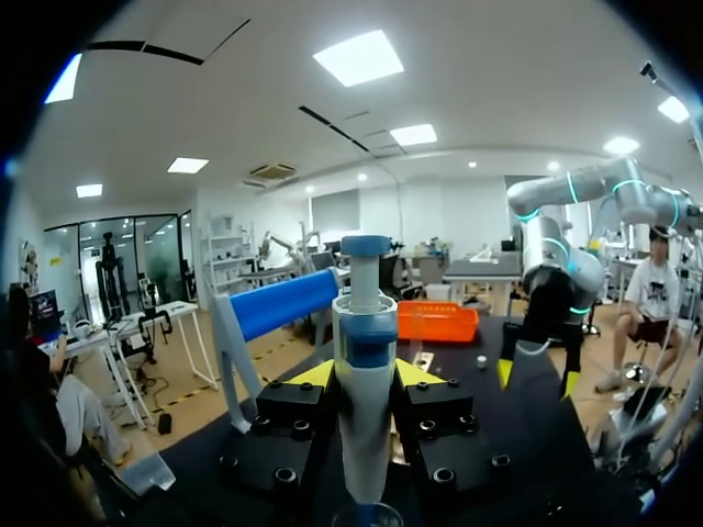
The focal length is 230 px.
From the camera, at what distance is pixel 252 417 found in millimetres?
369

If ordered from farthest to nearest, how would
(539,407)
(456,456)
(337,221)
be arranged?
(337,221) > (539,407) > (456,456)

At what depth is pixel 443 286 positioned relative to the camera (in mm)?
3884

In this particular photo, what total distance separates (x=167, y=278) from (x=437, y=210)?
6.624 meters

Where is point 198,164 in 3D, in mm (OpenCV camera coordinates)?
(-2578, -1735, 2658)

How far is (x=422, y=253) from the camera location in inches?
167.34

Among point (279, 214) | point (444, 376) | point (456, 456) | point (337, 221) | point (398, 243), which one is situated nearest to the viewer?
point (456, 456)

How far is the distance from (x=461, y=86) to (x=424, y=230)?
3799 mm

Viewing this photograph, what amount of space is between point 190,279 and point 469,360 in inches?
238.40

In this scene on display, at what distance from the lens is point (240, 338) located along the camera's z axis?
0.268 meters

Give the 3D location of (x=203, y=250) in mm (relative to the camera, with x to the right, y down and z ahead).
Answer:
(-3227, -491, 3906)

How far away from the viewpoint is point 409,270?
438.0cm

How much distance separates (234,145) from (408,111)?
7.715 ft

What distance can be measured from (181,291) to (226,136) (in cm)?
410.0

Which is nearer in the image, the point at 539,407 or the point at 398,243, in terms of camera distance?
the point at 539,407

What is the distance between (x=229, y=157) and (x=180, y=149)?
0.877 metres

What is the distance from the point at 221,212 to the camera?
4201mm

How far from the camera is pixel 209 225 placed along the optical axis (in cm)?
375.5

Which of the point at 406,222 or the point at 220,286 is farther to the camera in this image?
the point at 406,222

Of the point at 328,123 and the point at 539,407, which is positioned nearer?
the point at 539,407

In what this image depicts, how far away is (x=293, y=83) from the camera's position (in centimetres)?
154.8

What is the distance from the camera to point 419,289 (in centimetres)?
237.5

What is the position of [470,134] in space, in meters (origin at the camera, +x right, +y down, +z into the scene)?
(1.608, -2.114, 2.773)
